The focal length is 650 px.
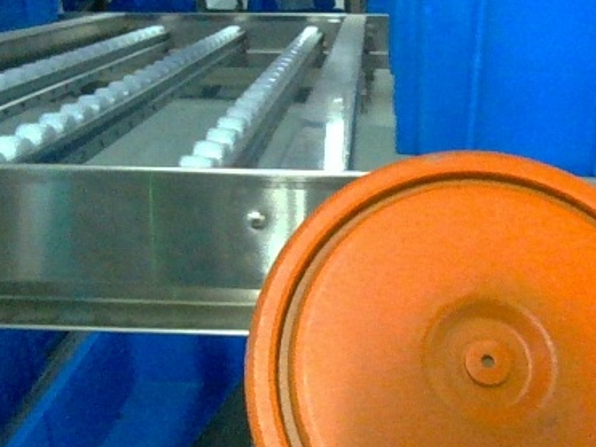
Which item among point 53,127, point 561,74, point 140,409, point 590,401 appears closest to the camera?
point 590,401

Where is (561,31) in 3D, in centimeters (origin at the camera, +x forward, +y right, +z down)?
(29.3, 12.4, -9.1)

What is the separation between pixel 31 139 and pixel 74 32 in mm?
617

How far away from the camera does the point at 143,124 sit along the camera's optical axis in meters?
0.79

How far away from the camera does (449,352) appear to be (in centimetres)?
6.3

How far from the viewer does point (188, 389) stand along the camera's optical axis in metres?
1.05

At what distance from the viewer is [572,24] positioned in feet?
0.96

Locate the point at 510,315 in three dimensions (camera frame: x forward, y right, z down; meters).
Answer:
(0.063, 0.021, 0.009)

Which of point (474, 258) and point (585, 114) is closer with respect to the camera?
point (474, 258)

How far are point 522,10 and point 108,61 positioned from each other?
0.79 meters

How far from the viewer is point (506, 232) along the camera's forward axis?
0.208 feet

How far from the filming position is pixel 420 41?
30.8 cm

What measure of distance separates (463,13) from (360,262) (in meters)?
0.26

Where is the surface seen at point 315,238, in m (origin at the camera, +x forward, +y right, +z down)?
(0.064, 0.002, 0.002)

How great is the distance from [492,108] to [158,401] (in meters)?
0.85

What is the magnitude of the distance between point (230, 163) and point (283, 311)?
0.42 meters

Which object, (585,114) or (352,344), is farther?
(585,114)

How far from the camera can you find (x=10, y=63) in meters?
0.90

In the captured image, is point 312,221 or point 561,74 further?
point 561,74

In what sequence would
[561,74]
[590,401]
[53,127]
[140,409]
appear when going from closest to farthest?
[590,401], [561,74], [53,127], [140,409]

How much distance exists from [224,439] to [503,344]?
31mm

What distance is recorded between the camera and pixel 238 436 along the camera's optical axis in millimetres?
69

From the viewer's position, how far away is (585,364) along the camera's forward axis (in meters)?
0.06
